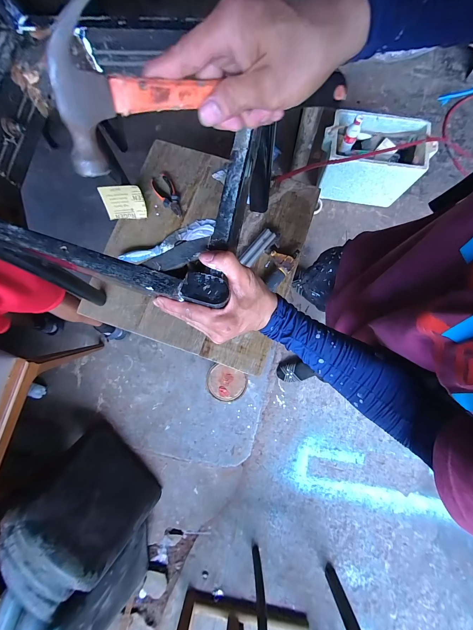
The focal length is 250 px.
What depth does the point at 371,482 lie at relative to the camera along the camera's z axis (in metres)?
1.204

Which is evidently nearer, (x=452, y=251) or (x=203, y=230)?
(x=452, y=251)

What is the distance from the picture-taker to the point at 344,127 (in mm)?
1046

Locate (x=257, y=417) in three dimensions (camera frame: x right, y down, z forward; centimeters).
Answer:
(9.9, 47.5, 115.7)

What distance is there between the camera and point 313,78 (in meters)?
0.203

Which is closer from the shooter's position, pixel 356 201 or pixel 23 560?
pixel 23 560

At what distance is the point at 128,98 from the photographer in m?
0.201

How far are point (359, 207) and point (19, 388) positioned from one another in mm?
1615

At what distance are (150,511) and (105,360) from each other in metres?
0.677

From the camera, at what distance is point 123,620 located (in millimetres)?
1169

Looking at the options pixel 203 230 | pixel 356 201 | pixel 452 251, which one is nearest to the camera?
pixel 452 251

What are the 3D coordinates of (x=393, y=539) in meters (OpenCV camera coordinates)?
(0.750, 1.075, 1.184)

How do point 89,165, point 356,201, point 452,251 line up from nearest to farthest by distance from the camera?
point 89,165 < point 452,251 < point 356,201

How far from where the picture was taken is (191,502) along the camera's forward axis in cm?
117.1

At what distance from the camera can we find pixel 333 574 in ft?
3.831

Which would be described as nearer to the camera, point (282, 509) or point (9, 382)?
point (9, 382)

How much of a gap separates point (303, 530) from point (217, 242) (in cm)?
150.2

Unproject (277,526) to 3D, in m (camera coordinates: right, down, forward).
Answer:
(0.201, 1.040, 1.226)

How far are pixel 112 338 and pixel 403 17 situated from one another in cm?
125.1

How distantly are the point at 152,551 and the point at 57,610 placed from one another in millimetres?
459

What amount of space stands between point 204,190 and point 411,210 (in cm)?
112.4

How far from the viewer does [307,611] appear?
3.936 feet

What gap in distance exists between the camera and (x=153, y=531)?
1.148m
